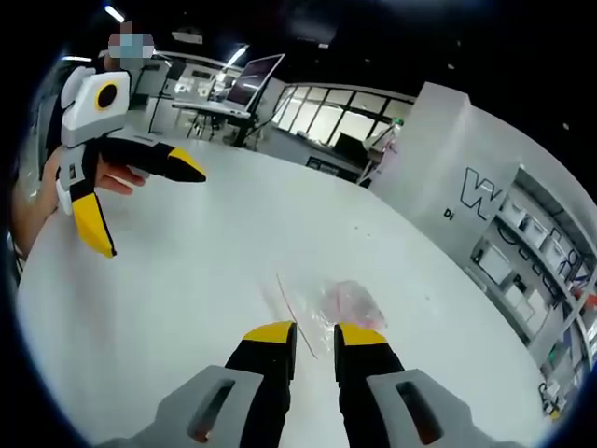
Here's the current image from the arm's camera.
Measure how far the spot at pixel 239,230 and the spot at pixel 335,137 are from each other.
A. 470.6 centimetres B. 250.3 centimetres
A.
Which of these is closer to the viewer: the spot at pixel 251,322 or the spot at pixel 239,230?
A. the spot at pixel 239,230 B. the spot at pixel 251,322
B.
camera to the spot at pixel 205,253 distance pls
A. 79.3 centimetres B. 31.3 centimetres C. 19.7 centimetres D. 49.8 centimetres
C.
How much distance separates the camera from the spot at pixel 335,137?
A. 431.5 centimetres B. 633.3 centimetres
A.
